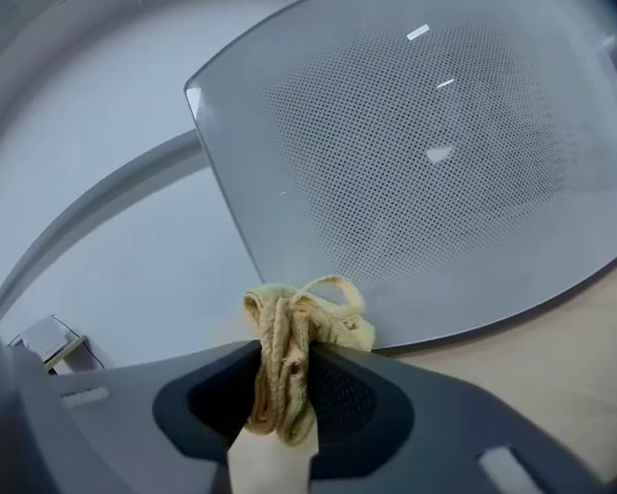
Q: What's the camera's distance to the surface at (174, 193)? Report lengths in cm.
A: 86.8 cm or so.
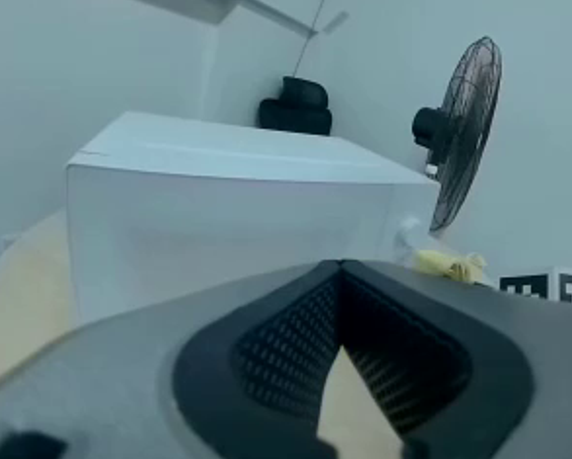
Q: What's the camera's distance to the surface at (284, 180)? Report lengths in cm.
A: 30.3 cm or so.
